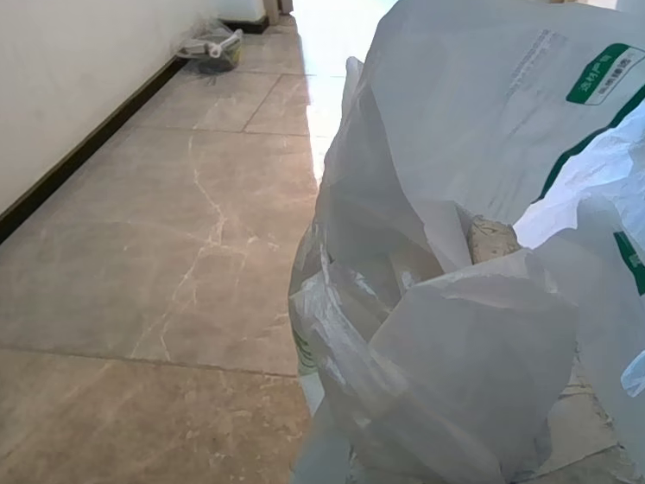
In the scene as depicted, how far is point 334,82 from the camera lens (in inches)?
76.09

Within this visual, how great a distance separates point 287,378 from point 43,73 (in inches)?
39.91

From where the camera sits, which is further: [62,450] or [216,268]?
[216,268]

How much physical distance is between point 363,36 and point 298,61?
1.125 feet

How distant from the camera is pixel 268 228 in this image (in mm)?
1328

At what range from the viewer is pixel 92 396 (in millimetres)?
1010

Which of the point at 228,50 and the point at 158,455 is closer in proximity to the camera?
the point at 158,455

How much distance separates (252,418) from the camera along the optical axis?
3.066 ft

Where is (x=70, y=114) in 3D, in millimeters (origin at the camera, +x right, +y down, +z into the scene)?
(-646, -329, 1587)

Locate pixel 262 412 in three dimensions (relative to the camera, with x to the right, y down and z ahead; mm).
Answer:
(-98, 283, 941)

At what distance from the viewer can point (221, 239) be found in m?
1.314

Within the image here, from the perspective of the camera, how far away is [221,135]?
5.562 feet

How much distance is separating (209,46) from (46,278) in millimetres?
1004

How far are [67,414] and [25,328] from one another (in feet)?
0.816

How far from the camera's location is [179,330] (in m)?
1.109

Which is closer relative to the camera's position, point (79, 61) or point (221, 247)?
point (221, 247)

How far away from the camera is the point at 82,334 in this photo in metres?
1.125
